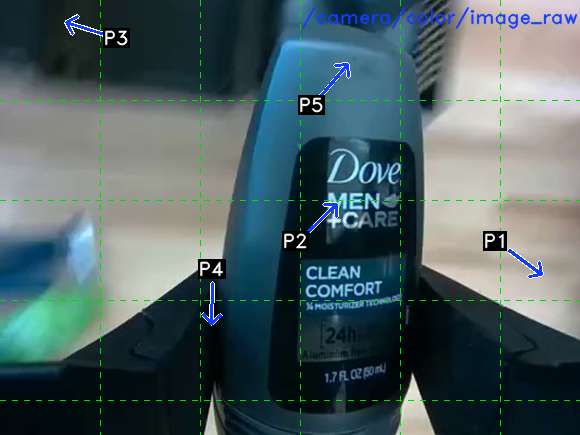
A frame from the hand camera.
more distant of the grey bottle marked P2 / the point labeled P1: The point labeled P1
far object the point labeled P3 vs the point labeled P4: The point labeled P3
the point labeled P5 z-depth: 0.071 metres
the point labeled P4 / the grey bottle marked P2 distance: 0.036 metres
